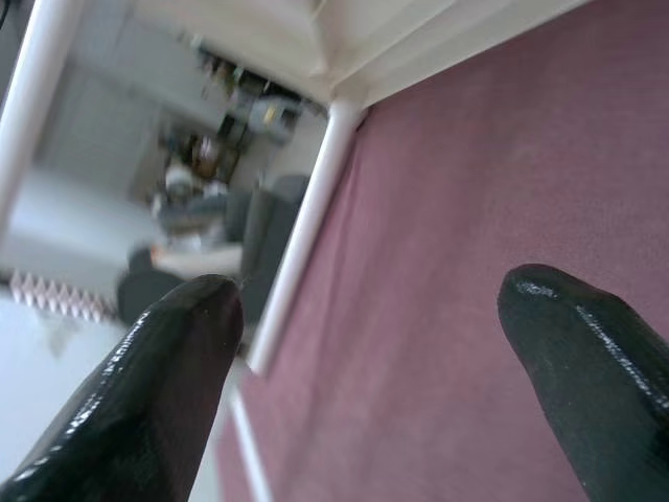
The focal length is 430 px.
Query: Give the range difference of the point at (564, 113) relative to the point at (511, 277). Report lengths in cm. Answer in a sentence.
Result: The point at (564, 113) is farther by 17.7 cm.
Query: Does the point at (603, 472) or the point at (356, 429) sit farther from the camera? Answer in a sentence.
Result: My answer is the point at (356, 429).
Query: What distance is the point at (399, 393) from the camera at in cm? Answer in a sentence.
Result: The camera is 32.4 cm from the point at (399, 393).
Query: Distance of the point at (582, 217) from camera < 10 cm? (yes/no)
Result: No.
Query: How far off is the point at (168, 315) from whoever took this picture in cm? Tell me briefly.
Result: Close to 7.3 cm.
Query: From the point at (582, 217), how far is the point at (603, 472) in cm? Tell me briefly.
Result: About 19.7 cm apart.
